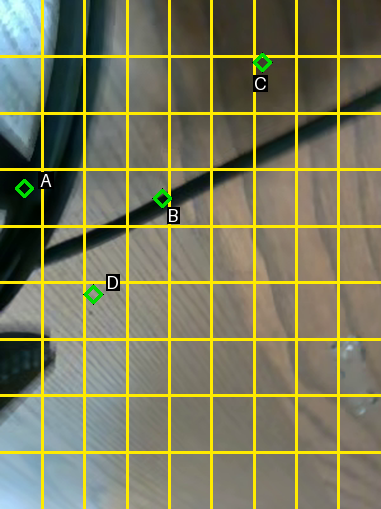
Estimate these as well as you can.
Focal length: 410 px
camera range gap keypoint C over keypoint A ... 4.9 centimetres
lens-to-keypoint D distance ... 19.6 centimetres
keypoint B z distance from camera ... 16.1 centimetres
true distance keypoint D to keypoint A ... 12.1 centimetres
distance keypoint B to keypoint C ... 5.9 centimetres
